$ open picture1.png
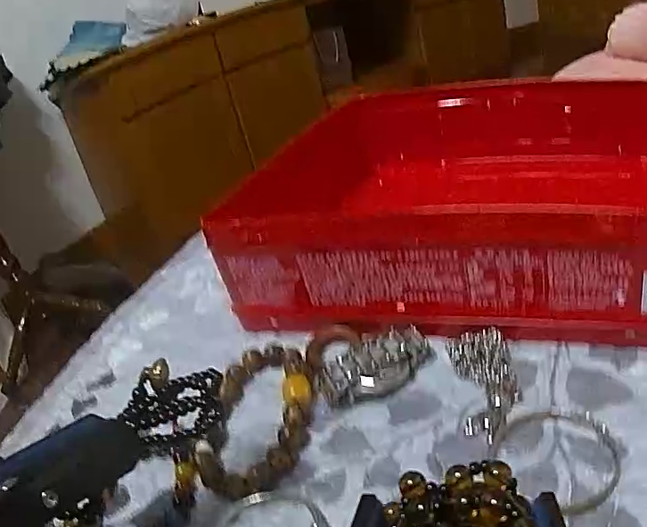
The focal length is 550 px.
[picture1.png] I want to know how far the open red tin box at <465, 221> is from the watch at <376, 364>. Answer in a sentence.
distance from the open red tin box at <465, 221> to the watch at <376, 364> is roughly 7.2 cm

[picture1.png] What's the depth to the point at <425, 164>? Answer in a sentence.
Seen from the camera, the point at <425, 164> lies at a depth of 44.9 cm.

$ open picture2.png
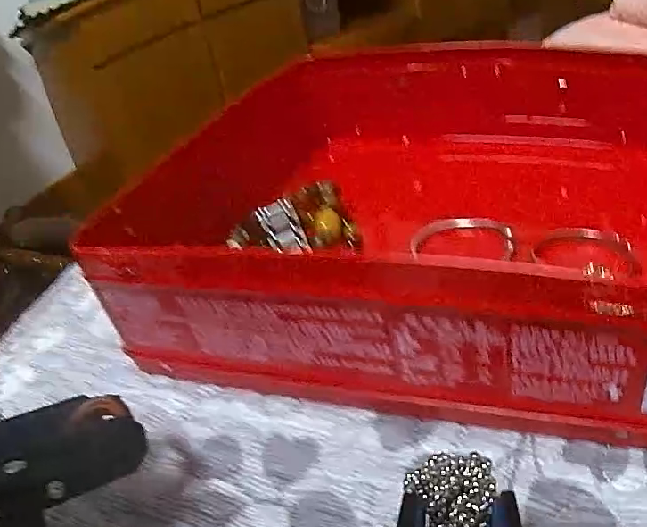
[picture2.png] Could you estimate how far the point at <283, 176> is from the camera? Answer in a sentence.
The photo places the point at <283, 176> at a depth of 35.4 cm.

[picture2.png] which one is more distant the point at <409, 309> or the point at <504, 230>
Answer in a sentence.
From the camera's viewpoint, the farther of the point at <409, 309> and the point at <504, 230> is the point at <504, 230>.

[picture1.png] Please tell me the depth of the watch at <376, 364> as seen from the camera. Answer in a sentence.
In camera coordinates, the watch at <376, 364> has a depth of 23.4 cm.

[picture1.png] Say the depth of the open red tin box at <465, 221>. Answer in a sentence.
The camera sees the open red tin box at <465, 221> at a depth of 21.6 cm.

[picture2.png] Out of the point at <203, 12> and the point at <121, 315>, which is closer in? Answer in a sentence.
Comparing how far the point at <203, 12> and the point at <121, 315> are from the camera, the nearer is the point at <121, 315>.

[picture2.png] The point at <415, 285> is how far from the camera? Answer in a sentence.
Relative to the camera, the point at <415, 285> sits at a depth of 14.4 cm.

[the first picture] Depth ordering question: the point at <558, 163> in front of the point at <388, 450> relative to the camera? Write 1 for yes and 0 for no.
0

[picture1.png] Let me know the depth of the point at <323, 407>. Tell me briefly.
The point at <323, 407> sits 23.7 cm from the camera.

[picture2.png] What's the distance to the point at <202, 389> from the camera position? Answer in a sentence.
The point at <202, 389> has a depth from the camera of 22.1 cm.

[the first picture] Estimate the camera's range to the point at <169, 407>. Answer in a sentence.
Relative to the camera, the point at <169, 407> sits at a depth of 17.7 cm.

